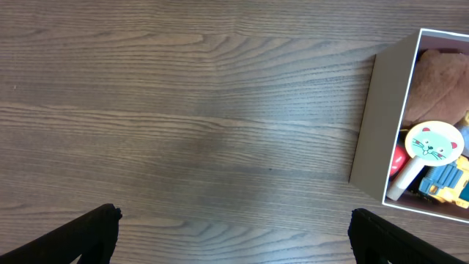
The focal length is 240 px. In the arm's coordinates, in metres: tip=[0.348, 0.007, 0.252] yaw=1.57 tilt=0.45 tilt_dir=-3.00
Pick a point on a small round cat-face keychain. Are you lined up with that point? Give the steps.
Small round cat-face keychain: pixel (434, 138)
Going straight down, the gripper lands at: (246, 153)
Offset right in the image ~ 0.206 m
Offset up in the image ~ 0.026 m
Image right, in the arm's axes = (cos(yaw), sin(yaw)) = (cos(1.57), sin(1.57)) = (0.001, 1.000)
Image up, in the arm's axes = (-sin(yaw), cos(yaw)) = (-1.000, 0.001)
Move = offset right * image right + offset up * image up = 0.206 * (0.001, 1.000) + 0.026 * (-1.000, 0.001) = (-0.026, 0.206) m
Target = tip + move = (0.348, 0.007) + (-0.026, 0.206) = (0.322, 0.213) m
Distance to move = sqrt((-0.026)**2 + 0.206**2) = 0.208 m
Lined up (within 0.02 m)? 0.208 >= 0.02, so no
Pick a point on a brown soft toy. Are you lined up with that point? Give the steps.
Brown soft toy: pixel (438, 92)
Going straight down, the gripper lands at: (246, 153)
Offset right in the image ~ 0.207 m
Offset up in the image ~ 0.077 m
Image right, in the arm's axes = (cos(yaw), sin(yaw)) = (cos(1.57), sin(1.57)) = (0.001, 1.000)
Image up, in the arm's axes = (-sin(yaw), cos(yaw)) = (-1.000, 0.001)
Move = offset right * image right + offset up * image up = 0.207 * (0.001, 1.000) + 0.077 * (-1.000, 0.001) = (-0.077, 0.207) m
Target = tip + move = (0.348, 0.007) + (-0.077, 0.207) = (0.271, 0.214) m
Distance to move = sqrt((-0.077)**2 + 0.207**2) = 0.221 m
Lined up (within 0.02 m)? 0.221 >= 0.02, so no
